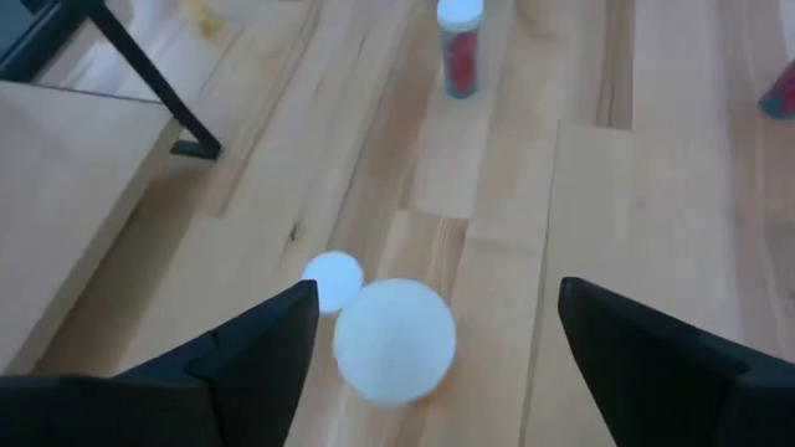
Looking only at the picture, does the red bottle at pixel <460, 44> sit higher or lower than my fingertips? Higher
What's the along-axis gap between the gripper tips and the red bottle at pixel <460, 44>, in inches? 7 inches
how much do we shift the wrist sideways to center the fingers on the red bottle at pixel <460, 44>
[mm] Right by 25 millimetres
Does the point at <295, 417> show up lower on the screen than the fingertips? Yes
